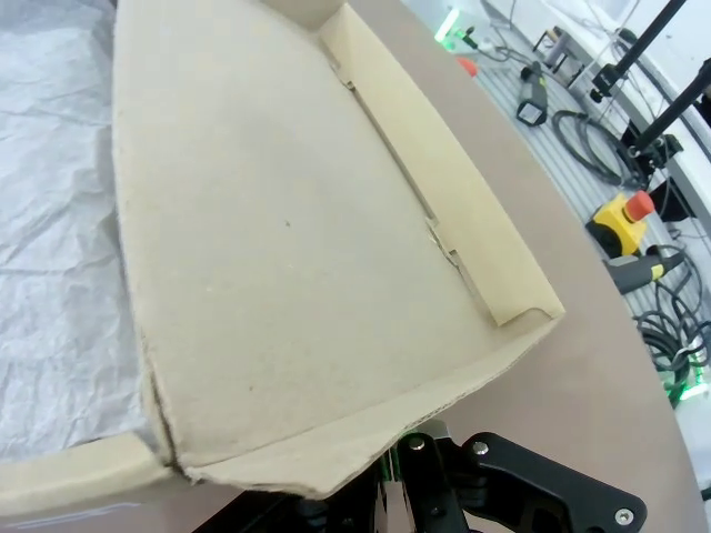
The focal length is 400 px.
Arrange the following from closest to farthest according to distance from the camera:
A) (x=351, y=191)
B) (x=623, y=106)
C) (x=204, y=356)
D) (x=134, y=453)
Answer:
(x=134, y=453)
(x=204, y=356)
(x=351, y=191)
(x=623, y=106)

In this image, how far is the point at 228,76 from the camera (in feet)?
0.575

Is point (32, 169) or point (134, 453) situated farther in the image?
point (32, 169)

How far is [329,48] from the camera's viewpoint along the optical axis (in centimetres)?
30.4

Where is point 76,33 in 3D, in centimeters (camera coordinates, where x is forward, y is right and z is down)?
(16.6, -18.0, -15.9)

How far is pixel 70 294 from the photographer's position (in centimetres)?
10.4

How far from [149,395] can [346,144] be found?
0.637 ft

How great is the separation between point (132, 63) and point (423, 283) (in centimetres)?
17.5

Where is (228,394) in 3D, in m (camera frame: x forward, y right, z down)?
(0.096, -0.035, 0.027)

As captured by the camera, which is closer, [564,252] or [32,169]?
[32,169]

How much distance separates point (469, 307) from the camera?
233 millimetres

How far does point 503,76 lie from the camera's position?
0.670 metres

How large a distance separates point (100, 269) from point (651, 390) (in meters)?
0.387

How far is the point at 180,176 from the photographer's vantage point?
0.121 metres

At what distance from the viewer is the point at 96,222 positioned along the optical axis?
125 millimetres

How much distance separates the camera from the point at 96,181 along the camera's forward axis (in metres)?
0.135

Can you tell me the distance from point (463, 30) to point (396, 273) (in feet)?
2.036

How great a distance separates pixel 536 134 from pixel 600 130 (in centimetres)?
24.3

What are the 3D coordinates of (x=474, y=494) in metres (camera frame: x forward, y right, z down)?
(0.091, 0.029, 0.053)

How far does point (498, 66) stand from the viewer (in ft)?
2.244

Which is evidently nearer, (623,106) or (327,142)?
(327,142)

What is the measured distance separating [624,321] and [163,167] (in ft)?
1.152

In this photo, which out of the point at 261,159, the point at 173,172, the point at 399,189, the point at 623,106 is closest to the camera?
the point at 173,172
